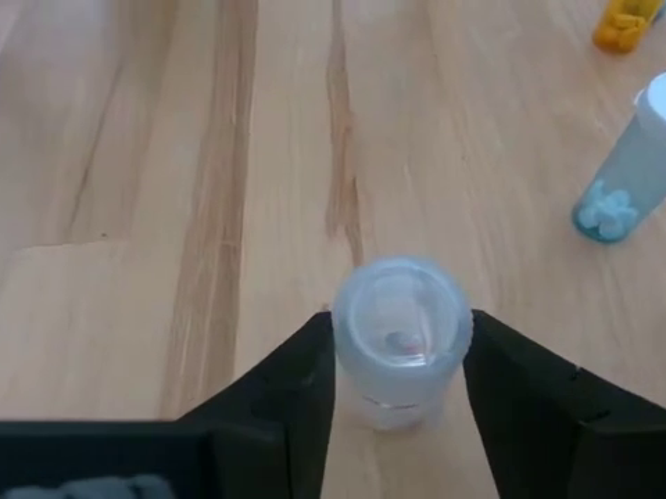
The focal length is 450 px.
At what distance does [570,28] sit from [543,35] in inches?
0.65

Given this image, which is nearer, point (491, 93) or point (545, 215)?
point (545, 215)

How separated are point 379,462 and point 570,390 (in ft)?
0.291

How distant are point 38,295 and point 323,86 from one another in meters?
0.153

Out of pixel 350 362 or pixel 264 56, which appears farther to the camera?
pixel 264 56

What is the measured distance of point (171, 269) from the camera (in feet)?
0.582

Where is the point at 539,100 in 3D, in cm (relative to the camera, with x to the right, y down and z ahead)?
(9.7, -7.0, 20.7)

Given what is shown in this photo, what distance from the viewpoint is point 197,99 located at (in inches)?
8.78

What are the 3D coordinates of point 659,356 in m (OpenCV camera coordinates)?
(0.111, 0.036, 0.146)

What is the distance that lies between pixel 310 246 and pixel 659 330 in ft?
0.424

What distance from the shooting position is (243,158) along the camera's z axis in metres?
0.202

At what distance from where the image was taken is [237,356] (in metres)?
0.158

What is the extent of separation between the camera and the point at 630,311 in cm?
15.4

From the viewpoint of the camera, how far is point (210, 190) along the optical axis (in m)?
0.195

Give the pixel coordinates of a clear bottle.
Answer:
[401, 340]

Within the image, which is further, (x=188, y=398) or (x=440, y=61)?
(x=440, y=61)

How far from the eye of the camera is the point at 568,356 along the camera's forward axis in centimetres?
14.9

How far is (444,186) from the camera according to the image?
0.613 ft
